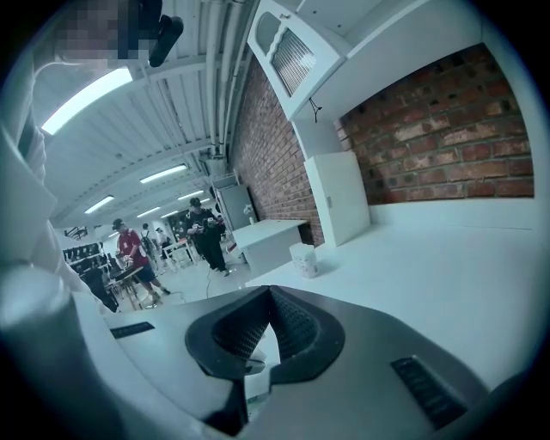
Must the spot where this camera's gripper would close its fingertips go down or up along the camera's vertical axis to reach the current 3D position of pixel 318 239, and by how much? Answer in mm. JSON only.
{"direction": "down", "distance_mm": 102}

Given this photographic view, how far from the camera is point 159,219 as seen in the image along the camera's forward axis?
10.464ft

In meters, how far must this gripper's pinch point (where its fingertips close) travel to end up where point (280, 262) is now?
0.968

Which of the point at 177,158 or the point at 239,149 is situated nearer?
the point at 239,149

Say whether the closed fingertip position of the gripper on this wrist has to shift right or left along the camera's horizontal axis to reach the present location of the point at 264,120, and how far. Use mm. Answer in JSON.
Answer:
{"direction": "left", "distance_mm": 96}

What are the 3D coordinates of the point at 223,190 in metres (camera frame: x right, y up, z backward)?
(-0.934, 0.558, -2.234)

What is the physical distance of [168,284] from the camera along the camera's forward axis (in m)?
2.335

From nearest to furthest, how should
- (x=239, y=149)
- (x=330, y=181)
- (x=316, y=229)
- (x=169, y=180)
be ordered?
1. (x=330, y=181)
2. (x=316, y=229)
3. (x=239, y=149)
4. (x=169, y=180)

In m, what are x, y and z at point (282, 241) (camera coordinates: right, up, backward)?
(0.062, -0.160, -1.027)

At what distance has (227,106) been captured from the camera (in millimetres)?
1447

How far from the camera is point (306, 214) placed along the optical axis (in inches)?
43.36

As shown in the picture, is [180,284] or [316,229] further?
[180,284]

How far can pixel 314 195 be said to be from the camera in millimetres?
444

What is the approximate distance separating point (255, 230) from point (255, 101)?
143.2 cm

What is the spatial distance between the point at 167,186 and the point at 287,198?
153.38 inches

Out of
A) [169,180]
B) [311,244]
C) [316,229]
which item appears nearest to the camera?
[316,229]

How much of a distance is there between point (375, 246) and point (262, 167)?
1509 millimetres

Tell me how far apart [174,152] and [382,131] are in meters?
3.333

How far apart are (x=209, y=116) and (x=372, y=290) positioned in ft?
7.707

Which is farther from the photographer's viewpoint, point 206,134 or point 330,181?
point 206,134

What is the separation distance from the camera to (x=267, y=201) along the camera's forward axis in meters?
1.821

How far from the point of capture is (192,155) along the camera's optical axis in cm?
268.2

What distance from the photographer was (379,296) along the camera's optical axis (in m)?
0.184

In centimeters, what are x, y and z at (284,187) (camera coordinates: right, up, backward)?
(10.3, 33.1, -126.3)

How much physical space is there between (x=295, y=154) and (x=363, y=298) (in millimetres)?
996

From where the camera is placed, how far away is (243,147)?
6.354 feet

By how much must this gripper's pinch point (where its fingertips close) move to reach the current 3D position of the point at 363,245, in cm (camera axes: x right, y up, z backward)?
(29.8, -2.7, -26.9)
